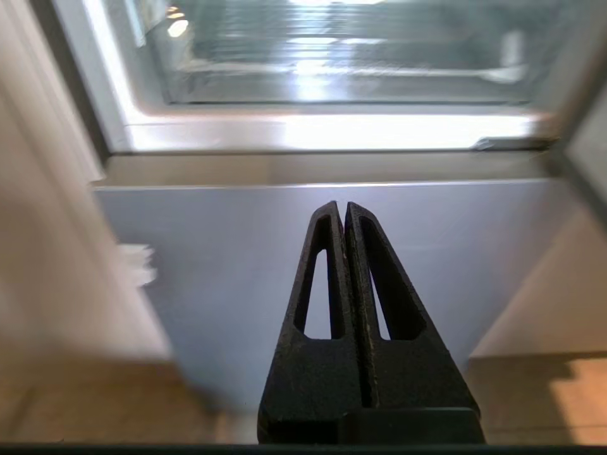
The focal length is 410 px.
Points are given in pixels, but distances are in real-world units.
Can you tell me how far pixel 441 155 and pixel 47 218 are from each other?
1.818 feet

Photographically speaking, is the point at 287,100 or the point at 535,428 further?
the point at 535,428

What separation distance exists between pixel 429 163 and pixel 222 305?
38.8 cm

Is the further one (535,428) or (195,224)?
(535,428)

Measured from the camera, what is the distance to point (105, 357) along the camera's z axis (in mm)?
923

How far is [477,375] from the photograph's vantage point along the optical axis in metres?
1.083

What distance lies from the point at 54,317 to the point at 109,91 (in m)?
0.540

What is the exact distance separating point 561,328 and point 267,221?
0.751 meters

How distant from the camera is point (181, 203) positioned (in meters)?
0.486

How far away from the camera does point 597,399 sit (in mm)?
1032

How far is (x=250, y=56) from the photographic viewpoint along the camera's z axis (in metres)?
0.470

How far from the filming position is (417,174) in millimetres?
491

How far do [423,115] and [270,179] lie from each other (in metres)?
0.201

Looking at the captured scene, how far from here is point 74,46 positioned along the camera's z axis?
1.304 feet

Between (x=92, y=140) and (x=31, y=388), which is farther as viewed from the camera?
(x=31, y=388)

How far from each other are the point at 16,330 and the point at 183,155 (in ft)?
1.962

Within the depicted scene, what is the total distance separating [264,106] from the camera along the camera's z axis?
482mm

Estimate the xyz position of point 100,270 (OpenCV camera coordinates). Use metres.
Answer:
(-0.343, 0.072, 0.687)

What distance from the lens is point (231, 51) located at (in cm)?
46.3

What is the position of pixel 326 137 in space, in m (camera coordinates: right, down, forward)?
(0.028, -0.111, 0.503)

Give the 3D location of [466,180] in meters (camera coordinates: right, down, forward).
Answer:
(0.197, -0.057, 0.490)
